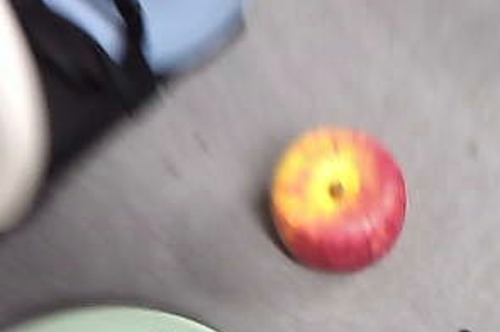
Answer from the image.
width of the apple = 6.7 cm
the apple camera distance = 38.2 cm
